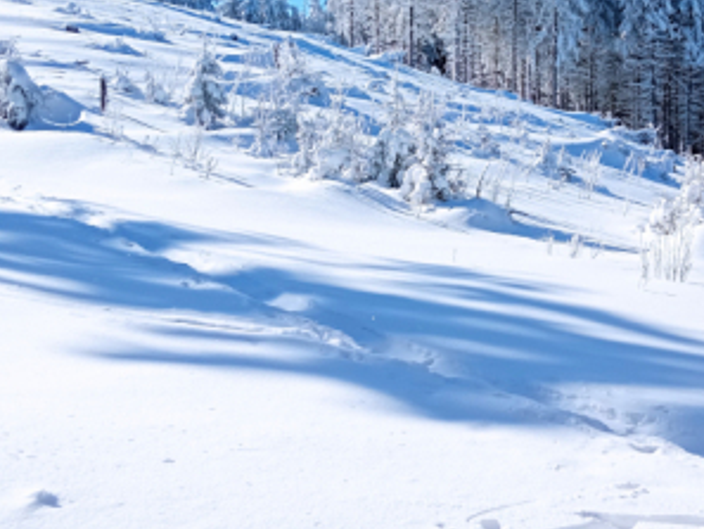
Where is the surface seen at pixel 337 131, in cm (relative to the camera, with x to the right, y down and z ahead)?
(-21, -215, 1276)

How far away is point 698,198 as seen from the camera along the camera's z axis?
47.3 ft

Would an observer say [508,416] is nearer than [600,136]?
Yes

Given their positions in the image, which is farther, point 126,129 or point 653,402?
point 126,129

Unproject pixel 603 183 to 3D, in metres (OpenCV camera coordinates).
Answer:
(5.81, -1.84, 17.71)

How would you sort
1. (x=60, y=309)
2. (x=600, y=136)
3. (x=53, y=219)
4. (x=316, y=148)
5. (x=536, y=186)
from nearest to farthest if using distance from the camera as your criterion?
(x=60, y=309) < (x=53, y=219) < (x=316, y=148) < (x=536, y=186) < (x=600, y=136)

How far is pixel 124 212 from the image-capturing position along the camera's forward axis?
8730 millimetres

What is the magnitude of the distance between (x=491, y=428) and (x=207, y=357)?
1492 mm

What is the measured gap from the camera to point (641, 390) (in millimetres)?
3965

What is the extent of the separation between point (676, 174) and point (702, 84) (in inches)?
765

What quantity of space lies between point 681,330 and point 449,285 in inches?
71.5

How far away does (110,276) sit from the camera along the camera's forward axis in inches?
230

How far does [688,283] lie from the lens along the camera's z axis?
727cm

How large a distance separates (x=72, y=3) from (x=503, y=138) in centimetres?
1846

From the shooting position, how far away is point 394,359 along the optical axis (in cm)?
453

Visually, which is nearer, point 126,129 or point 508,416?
point 508,416

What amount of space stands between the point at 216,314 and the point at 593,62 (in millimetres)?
40720

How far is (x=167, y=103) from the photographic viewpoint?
57.6ft

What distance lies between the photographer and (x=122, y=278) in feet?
19.0

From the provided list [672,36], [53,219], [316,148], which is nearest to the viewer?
[53,219]

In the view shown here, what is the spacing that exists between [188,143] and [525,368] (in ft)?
34.0

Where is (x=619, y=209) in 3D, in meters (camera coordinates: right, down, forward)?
(5.04, -1.01, 14.43)

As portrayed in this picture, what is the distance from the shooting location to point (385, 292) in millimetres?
5862
